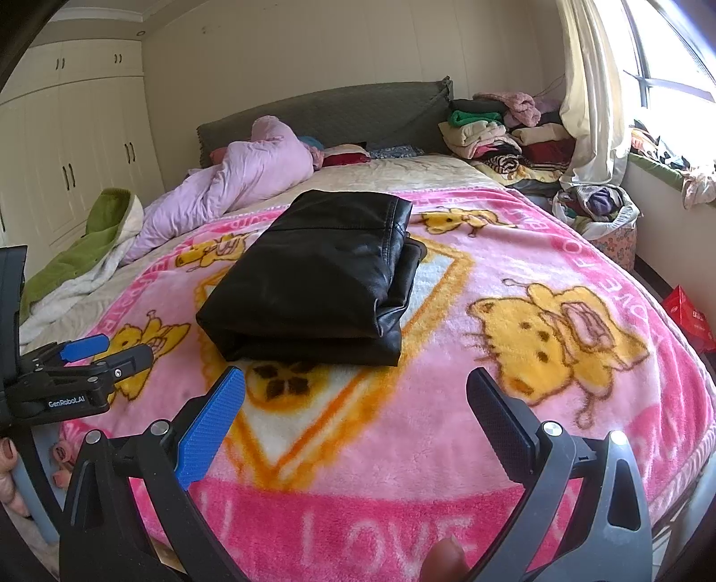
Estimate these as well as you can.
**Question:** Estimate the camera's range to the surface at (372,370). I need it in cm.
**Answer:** 24.4

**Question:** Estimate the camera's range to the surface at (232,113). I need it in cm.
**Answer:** 187.6

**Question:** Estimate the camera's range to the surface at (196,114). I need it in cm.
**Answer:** 186.3

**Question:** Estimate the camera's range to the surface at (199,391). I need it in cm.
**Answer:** 23.6

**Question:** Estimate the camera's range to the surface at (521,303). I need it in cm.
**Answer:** 28.4

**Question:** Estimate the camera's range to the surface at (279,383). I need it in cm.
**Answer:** 24.4

